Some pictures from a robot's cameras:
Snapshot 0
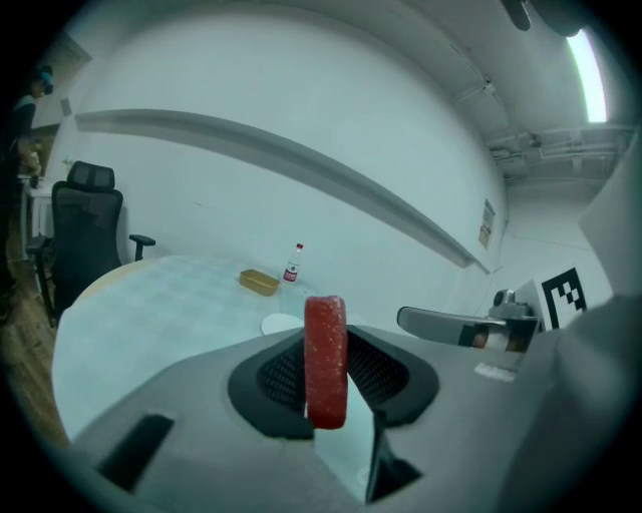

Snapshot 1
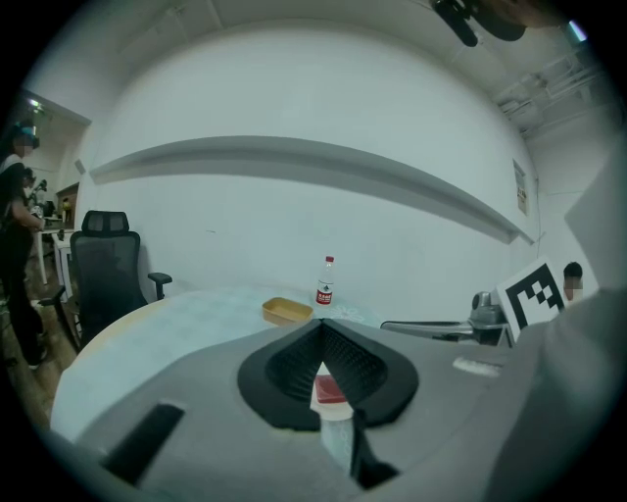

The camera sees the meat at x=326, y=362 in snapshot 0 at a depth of 8 cm.
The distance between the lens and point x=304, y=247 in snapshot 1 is 81 cm.
